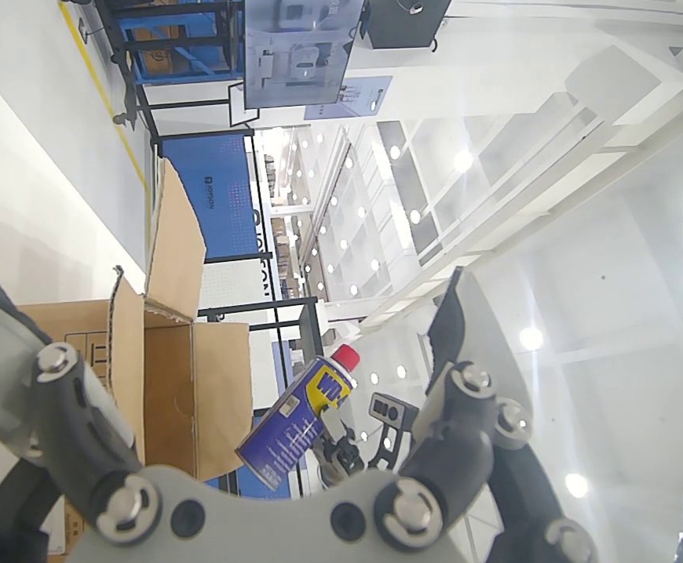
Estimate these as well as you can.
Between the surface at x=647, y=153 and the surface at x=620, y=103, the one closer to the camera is the surface at x=620, y=103.
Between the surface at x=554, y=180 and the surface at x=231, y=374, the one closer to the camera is the surface at x=231, y=374.
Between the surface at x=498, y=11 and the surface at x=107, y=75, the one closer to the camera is the surface at x=107, y=75.
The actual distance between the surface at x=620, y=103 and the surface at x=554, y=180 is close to 0.9 m.
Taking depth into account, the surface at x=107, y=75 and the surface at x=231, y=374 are 2.8 m apart.
